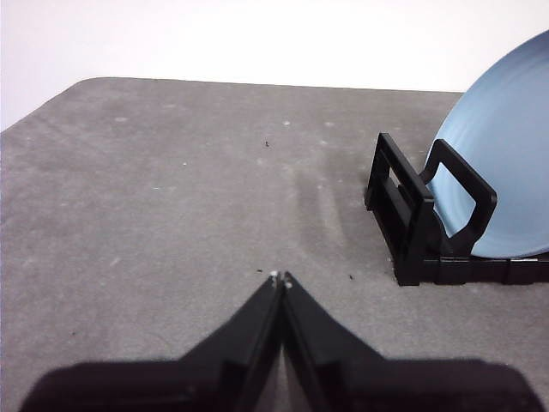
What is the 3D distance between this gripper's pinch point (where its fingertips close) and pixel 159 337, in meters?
0.154

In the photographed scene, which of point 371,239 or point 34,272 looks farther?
point 371,239

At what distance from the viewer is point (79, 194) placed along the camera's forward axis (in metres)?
0.386

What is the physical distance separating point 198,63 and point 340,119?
0.304 metres

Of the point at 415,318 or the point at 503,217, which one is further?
the point at 503,217

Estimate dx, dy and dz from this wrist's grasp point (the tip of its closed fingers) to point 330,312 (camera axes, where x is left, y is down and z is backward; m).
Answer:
(-0.035, 0.048, -0.143)

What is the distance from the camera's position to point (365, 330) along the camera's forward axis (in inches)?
10.44

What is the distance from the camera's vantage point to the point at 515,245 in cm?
29.2

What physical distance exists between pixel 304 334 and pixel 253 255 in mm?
237

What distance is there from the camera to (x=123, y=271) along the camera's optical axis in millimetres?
300

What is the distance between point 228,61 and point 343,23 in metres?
0.216

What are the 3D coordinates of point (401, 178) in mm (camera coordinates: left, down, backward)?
(-94, -22, -305)

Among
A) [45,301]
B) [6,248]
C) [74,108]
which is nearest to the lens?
[45,301]

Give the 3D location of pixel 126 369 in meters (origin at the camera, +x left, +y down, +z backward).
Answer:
(0.022, 0.023, -0.056)

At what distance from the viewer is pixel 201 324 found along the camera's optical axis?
0.262 m

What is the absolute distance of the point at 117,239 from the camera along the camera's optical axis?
33.0cm

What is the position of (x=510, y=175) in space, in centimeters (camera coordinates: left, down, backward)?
(-19.3, -2.6, -33.0)

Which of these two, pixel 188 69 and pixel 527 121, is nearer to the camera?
pixel 527 121

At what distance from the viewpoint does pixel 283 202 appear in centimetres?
39.4

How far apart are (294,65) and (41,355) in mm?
629

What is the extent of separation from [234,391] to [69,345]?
0.738 feet

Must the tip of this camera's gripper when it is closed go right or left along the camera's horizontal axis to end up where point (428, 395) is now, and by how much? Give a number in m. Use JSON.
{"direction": "right", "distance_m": 0.020}

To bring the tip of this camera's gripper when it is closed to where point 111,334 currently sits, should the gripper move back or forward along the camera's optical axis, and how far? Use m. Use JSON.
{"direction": "forward", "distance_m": 0.119}

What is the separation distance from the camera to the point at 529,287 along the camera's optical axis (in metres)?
0.310

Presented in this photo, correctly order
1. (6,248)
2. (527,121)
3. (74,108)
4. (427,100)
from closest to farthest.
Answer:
(6,248) → (527,121) → (74,108) → (427,100)

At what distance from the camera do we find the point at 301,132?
54.8 cm

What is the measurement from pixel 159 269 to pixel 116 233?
2.50 inches
